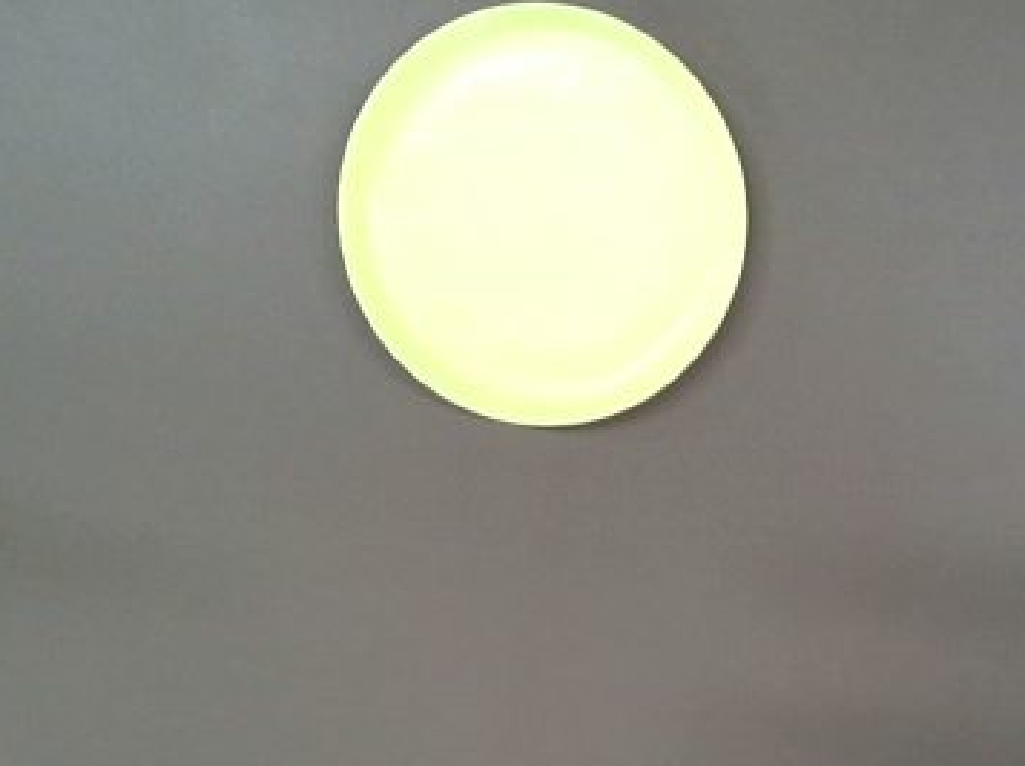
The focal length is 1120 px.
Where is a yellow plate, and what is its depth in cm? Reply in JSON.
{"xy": [541, 207], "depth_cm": 51.3}
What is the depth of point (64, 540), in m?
0.556
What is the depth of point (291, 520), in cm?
55.4
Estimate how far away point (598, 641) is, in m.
0.568
